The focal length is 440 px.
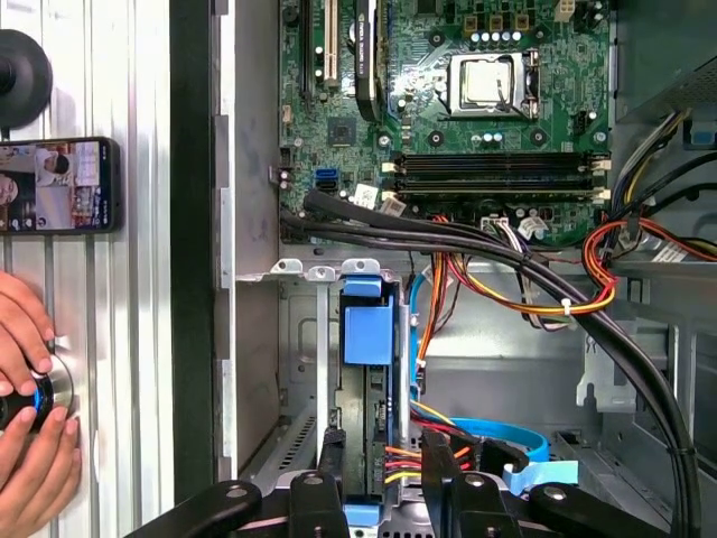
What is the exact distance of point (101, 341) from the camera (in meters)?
0.388

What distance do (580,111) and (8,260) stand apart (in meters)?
0.494

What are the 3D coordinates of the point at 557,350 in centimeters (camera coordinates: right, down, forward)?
(15.6, 6.0, 34.7)

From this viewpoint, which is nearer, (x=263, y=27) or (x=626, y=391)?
(x=626, y=391)

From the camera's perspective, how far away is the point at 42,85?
380 mm

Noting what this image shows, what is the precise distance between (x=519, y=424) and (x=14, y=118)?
0.501 metres

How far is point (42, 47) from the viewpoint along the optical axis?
1.250ft

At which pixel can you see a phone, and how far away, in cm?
(58, 184), 37.3 cm

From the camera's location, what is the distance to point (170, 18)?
0.190 meters

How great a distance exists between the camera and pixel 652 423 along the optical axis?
0.284m

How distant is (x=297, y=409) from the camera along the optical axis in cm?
36.4

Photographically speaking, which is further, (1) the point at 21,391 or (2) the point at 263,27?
(1) the point at 21,391

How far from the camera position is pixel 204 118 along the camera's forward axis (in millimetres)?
190

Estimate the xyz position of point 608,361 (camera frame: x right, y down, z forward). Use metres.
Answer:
(0.163, 0.057, 0.286)

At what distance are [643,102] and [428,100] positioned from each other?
0.145 meters

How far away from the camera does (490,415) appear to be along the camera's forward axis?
1.160ft

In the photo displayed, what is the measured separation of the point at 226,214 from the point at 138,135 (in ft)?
0.787

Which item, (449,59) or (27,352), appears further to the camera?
(27,352)
